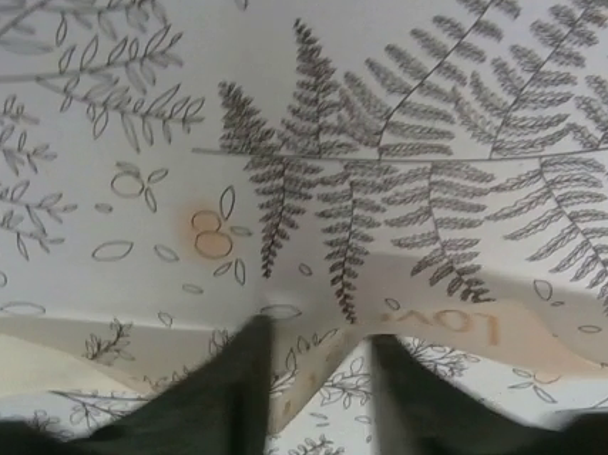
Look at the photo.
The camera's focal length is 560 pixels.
[request] Let me know whether point <328, 232> is farther from the camera than 30 centimetres. Answer yes or no.
[reply] no
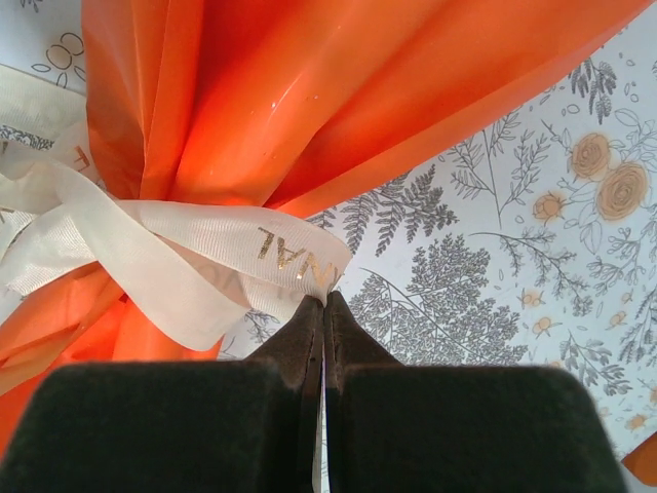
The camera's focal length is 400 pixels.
[request] Let me know whether point <278, 23> is farther from the camera than 20 centimetres. Answer yes or no.
[reply] no
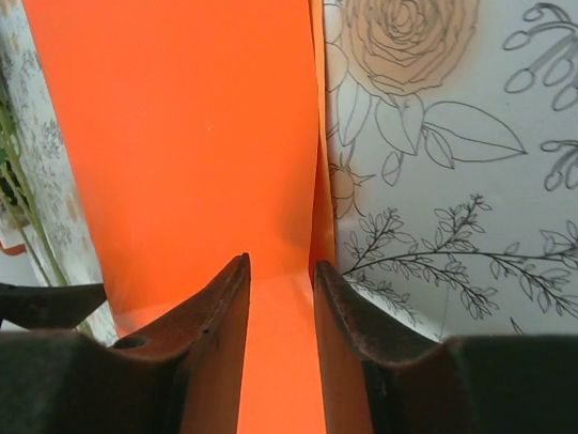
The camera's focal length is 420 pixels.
[request] Let me know whether point <253, 130> is farther from the camera than 30 centimetres. Answer yes or no.
[reply] no
